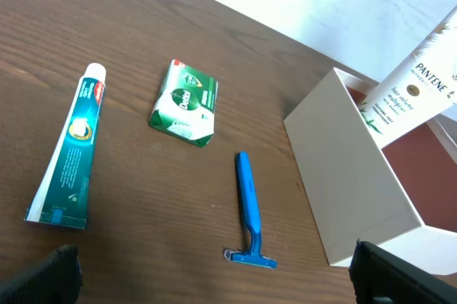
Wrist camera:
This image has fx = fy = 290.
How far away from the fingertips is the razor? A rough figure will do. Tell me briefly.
Estimated at 133 mm.
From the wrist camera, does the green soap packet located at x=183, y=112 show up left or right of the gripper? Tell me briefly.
Looks like left.
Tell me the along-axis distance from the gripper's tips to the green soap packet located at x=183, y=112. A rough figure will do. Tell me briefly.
177 mm or so.
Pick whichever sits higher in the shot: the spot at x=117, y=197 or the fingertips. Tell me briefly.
In the shot, the spot at x=117, y=197 appears higher than the fingertips.
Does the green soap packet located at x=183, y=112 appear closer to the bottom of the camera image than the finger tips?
No.
